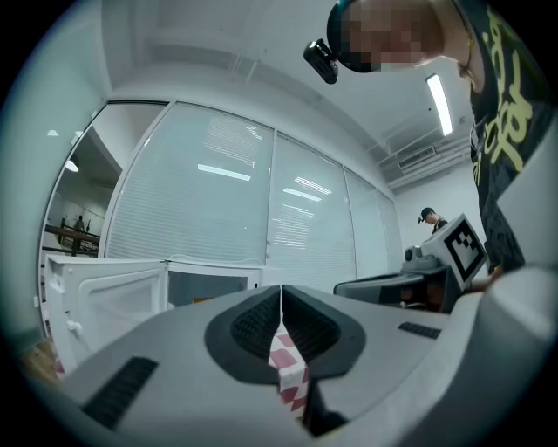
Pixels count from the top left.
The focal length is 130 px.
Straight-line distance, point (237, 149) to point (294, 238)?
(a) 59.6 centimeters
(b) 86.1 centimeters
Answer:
b
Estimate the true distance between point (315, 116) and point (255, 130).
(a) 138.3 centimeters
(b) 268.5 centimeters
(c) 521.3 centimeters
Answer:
a
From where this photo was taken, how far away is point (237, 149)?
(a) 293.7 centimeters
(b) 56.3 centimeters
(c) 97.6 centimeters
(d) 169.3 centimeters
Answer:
c
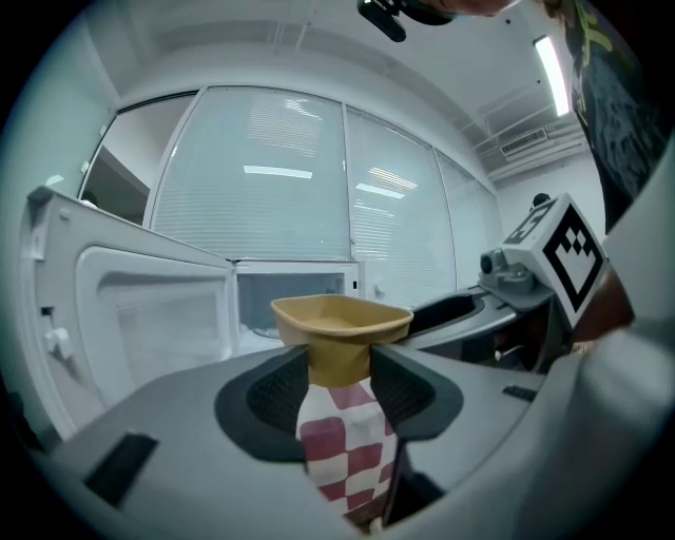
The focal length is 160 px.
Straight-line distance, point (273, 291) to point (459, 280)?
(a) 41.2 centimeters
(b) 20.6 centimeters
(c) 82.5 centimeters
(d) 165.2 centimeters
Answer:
d
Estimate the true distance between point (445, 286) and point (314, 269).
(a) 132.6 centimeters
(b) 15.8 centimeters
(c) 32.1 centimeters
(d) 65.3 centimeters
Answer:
a
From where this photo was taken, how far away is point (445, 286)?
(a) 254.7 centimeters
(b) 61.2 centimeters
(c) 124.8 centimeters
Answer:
c
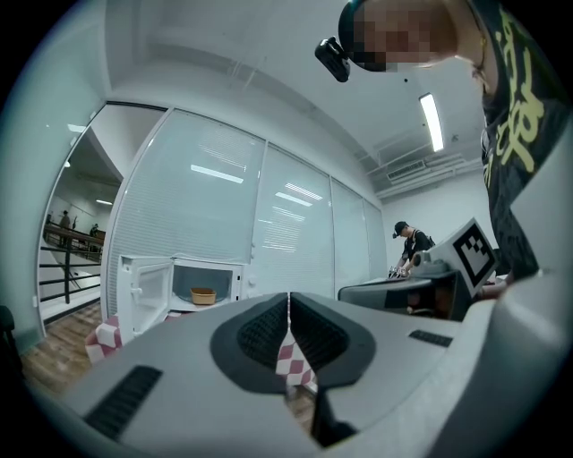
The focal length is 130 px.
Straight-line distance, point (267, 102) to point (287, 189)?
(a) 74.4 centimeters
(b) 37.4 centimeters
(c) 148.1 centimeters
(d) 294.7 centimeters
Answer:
c
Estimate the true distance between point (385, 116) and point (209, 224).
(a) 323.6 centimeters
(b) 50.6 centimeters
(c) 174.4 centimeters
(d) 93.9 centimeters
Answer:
a
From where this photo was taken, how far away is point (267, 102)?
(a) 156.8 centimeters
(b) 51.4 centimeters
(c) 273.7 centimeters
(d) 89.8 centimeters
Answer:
a
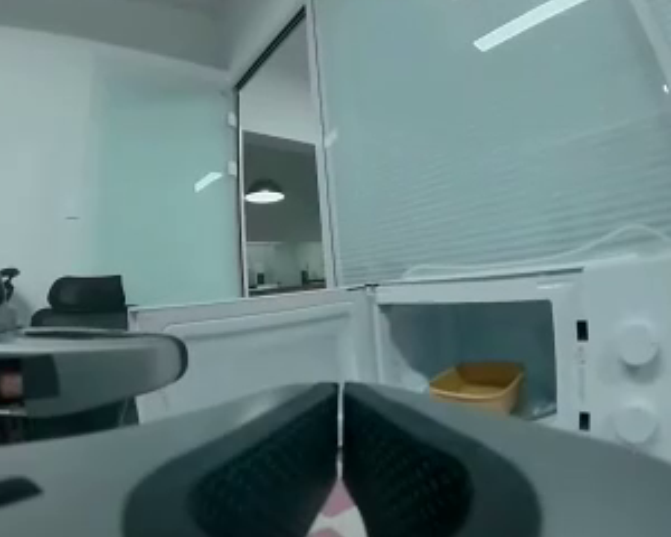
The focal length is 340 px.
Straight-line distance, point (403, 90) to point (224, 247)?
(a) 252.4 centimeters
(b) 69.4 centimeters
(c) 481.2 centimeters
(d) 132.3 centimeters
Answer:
d
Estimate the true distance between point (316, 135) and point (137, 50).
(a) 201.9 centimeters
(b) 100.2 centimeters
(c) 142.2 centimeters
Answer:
c
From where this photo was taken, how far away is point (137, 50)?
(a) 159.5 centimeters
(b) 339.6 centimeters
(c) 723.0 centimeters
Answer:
a
